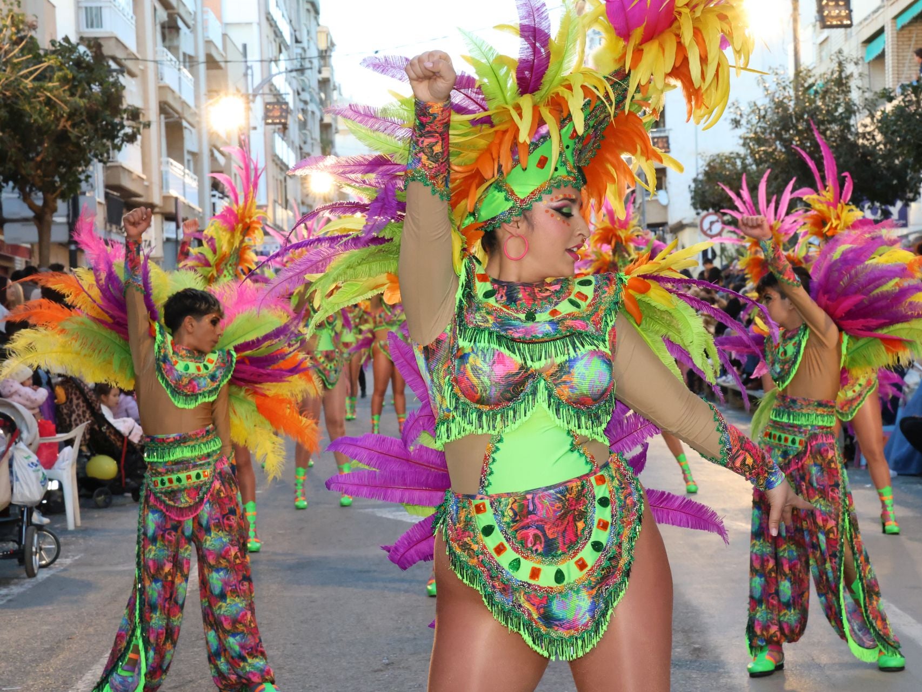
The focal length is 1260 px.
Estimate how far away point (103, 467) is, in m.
11.586
